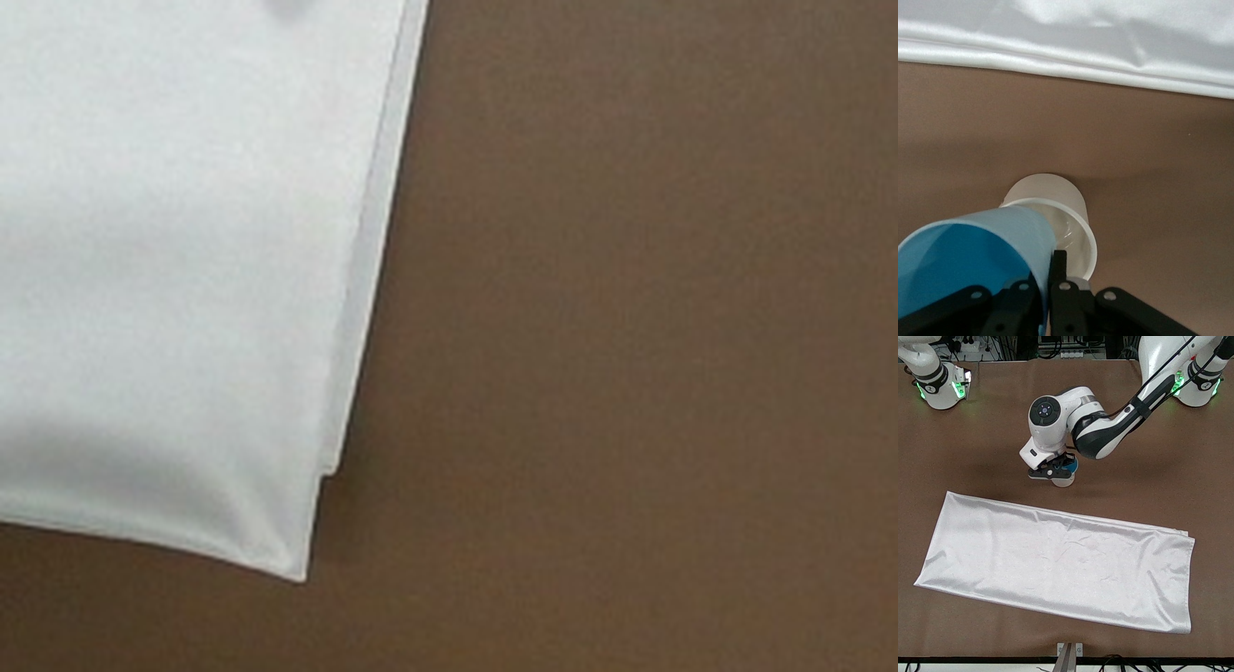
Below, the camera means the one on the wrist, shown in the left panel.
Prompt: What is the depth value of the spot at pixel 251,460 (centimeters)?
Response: 52.1cm from the camera.

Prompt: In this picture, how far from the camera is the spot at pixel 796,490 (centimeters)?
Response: 54.7cm from the camera.

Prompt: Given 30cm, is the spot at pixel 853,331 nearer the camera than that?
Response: No.

